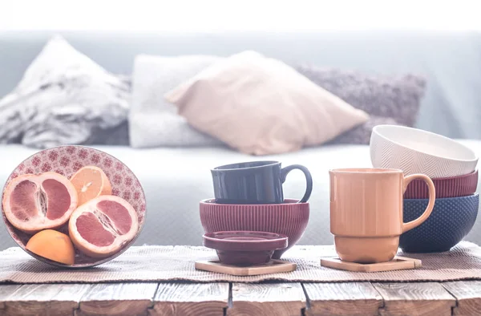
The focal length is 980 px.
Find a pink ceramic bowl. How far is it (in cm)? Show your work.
Position in the image: (257, 219)
Endpoints: (200, 215), (307, 222)
Span in pixels = sqrt((307 - 200)^2 + (222 - 215)^2) = 107 px
Physical span: about 13.9 cm
Depth = focal length * physical span / span in pixels = 980 * 13.9 / 107 = 127.3 cm
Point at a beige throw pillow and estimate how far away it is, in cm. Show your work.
Position in the image: (261, 106)
Endpoints: (167, 93), (365, 120)
Span in pixels = sqrt((365 - 167)^2 + (120 - 93)^2) = 200 px
Physical span: about 49.4 cm
Depth = focal length * physical span / span in pixels = 980 * 49.4 / 200 = 242.1 cm
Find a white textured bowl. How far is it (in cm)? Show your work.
Position in the image: (419, 152)
Endpoints: (370, 142), (476, 164)
Span in pixels = sqrt((476 - 370)^2 + (164 - 142)^2) = 108 px
Physical span: about 15.1 cm
Depth = focal length * physical span / span in pixels = 980 * 15.1 / 108 = 137.0 cm
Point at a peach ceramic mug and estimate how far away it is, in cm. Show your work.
Position in the image: (371, 212)
Endpoints: (345, 261), (394, 169)
Span in pixels = sqrt((394 - 345)^2 + (261 - 169)^2) = 104 px
Physical span: about 13.0 cm
Depth = focal length * physical span / span in pixels = 980 * 13.0 / 104 = 122.5 cm
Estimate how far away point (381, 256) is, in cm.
124.1
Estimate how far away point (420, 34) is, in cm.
294.2
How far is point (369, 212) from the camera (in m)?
1.226
